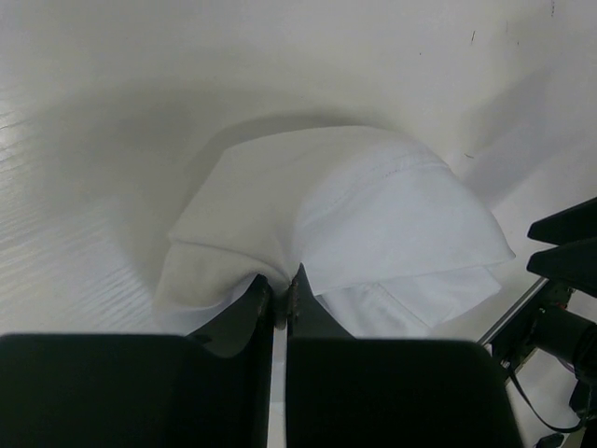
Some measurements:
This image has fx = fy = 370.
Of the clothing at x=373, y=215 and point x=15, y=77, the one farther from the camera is the clothing at x=373, y=215.
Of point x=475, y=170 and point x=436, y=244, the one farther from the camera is point x=475, y=170.
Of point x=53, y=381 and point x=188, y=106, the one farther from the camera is point x=188, y=106.
